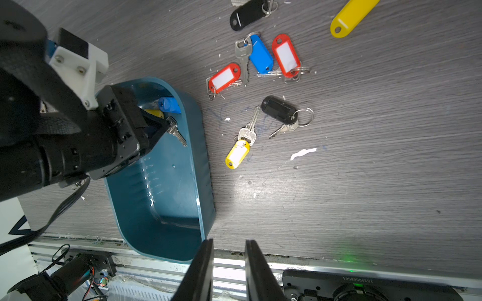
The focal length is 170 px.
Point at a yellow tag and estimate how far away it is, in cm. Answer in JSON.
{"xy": [240, 149], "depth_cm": 24.8}
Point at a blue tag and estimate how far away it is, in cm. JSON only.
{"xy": [261, 59], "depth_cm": 21.1}
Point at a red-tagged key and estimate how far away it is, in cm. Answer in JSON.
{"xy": [282, 46], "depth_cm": 20.2}
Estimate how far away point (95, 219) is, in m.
0.436
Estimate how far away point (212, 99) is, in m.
0.251
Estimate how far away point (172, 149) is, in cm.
29.1
